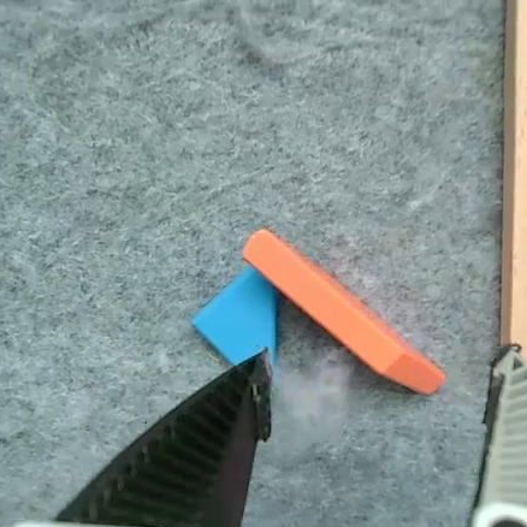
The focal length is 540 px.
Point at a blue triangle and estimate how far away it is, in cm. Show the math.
Position in the image: (237, 321)
Opposite edges: (220, 294), (275, 348)
Apparent size = sqrt((275 - 220)**2 + (348 - 294)**2) = 77 px
True size ~ 2.2 cm
Depth = focal length * true size / apparent size = 540 * 2.2 / 77 = 15.4 cm
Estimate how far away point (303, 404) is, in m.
0.169
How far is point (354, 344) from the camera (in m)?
0.137
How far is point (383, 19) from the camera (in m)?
0.140
